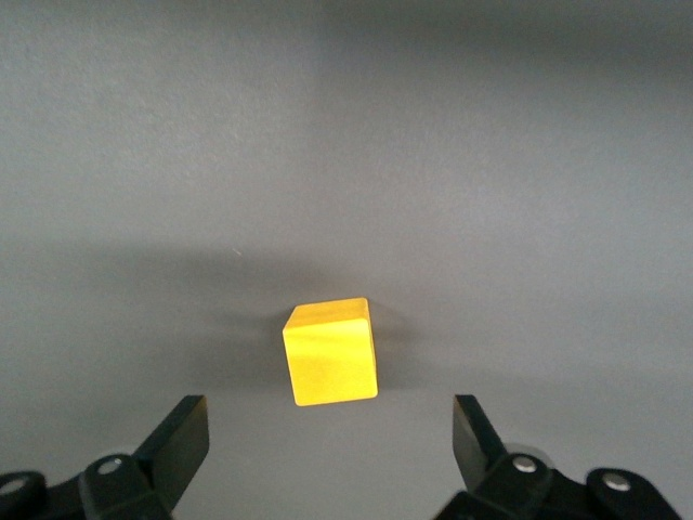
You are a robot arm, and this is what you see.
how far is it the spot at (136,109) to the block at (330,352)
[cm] 20.0 cm
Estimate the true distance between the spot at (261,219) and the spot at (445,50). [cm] 16.0 cm
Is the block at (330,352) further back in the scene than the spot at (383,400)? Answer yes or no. no
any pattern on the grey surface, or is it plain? It's plain grey with no printed pattern, just some soft shadows across it.
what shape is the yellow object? Roughly a cube
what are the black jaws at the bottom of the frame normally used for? They're for gripping and picking up objects.
